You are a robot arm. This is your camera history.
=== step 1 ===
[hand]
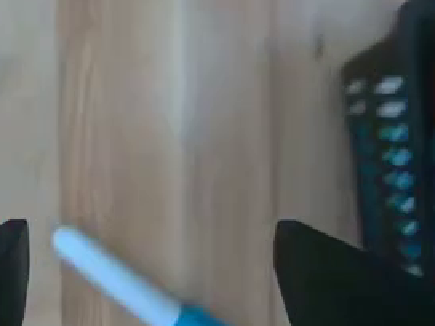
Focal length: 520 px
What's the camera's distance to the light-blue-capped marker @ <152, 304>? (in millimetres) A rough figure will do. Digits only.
177

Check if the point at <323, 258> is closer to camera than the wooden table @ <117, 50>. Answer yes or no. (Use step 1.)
Yes.

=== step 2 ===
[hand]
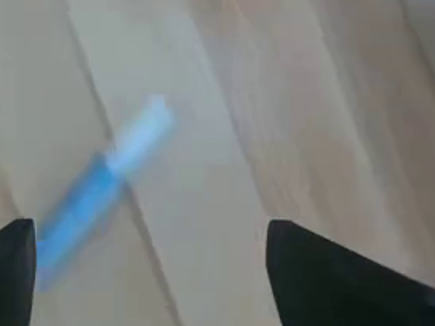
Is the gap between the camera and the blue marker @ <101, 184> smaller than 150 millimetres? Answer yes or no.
No.

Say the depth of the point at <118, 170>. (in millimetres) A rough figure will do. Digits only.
191

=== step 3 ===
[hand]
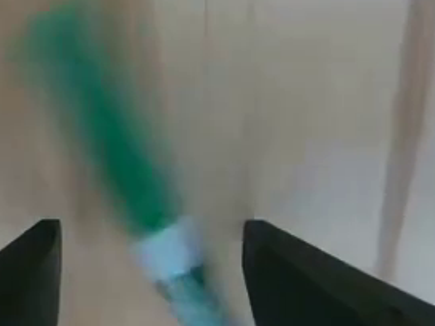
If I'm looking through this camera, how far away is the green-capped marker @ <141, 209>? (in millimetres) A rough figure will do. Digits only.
106

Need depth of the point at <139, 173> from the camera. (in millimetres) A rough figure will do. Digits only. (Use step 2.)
194

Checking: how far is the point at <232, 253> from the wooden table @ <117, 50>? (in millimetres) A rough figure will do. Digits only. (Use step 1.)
83

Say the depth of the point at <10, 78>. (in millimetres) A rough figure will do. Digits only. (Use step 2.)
185

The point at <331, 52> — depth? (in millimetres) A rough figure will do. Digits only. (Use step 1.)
199

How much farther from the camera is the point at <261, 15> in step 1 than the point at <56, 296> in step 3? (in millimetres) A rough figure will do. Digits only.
95

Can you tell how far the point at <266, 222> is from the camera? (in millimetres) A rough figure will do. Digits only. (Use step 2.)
204

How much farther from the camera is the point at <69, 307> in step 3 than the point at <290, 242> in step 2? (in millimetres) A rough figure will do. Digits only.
21

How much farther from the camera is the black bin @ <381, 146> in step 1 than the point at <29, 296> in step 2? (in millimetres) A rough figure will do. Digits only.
83

